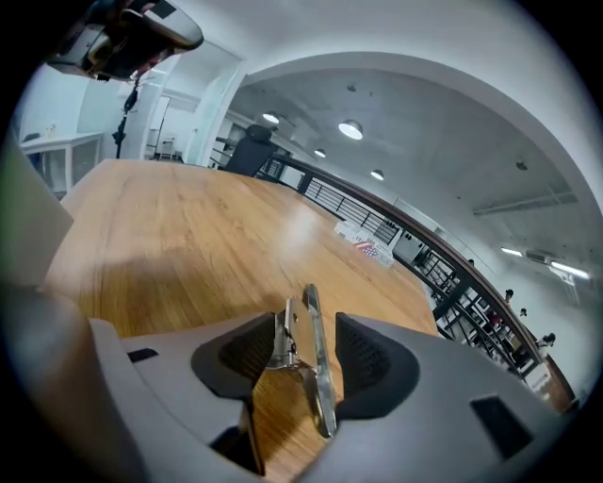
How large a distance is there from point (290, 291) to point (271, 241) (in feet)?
0.429

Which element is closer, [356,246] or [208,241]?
[208,241]

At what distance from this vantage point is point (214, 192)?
1.214 ft

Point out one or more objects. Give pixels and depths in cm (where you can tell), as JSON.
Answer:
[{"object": "box", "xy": [368, 246], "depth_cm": 51.8}, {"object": "metal clip", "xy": [311, 348]}]

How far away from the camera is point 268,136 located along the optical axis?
3.551 feet

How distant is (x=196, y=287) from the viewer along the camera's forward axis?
0.137m

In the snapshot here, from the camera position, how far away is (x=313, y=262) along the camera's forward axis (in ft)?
0.970

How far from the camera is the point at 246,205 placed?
394 millimetres

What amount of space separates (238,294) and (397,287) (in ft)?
1.405

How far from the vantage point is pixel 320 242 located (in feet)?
1.317

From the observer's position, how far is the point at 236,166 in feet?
4.024

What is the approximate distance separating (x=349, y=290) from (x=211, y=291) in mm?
233

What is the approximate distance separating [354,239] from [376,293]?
0.916ft

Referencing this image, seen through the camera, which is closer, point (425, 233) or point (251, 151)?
point (425, 233)

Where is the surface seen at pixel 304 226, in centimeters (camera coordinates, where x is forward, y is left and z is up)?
(45.8, 0.1, 5.7)

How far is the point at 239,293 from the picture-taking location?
15.9 cm

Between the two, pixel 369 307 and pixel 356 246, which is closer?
pixel 369 307

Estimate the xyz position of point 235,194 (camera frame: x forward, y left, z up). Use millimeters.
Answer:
(427, 229, 163)
